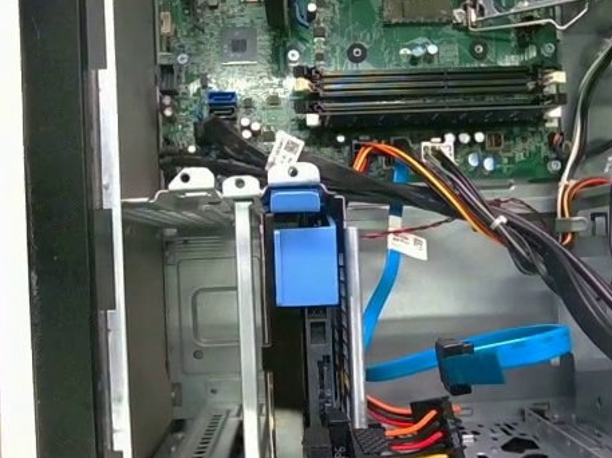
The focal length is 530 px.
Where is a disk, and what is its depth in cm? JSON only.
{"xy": [303, 263], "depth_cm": 18.0}
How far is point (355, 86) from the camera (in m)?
0.31
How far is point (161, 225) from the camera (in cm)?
31.1
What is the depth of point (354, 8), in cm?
32.4
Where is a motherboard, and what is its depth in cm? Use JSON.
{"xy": [417, 0], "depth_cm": 32.4}
